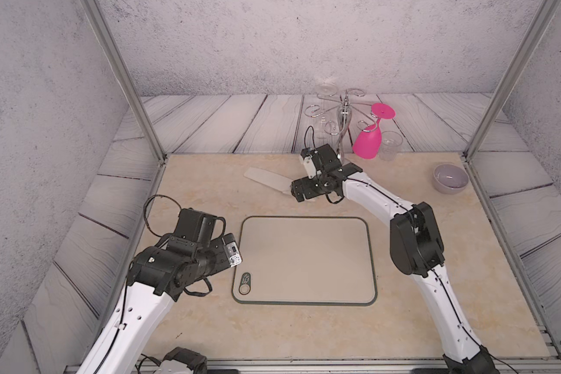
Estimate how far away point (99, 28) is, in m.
0.883
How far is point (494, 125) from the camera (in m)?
1.136
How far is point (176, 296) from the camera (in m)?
0.504
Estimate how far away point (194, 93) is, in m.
1.081
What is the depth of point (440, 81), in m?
1.044
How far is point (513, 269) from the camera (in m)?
0.954
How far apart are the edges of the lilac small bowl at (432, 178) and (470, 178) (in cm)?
13.3
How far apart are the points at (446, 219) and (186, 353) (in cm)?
83.9
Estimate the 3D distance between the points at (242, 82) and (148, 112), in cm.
35.7
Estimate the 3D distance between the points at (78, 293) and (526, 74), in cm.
136.4
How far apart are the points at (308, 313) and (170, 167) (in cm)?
74.0
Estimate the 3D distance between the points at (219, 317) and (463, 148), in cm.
104.8
